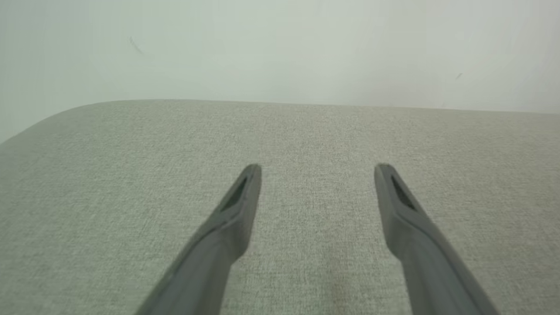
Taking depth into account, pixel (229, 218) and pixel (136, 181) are 166 millimeters apart.
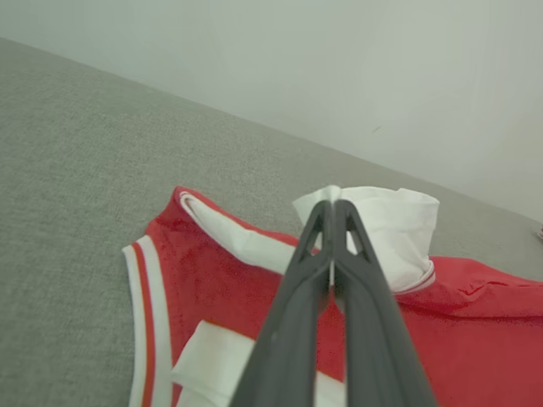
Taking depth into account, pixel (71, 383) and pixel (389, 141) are 580 millimeters apart.
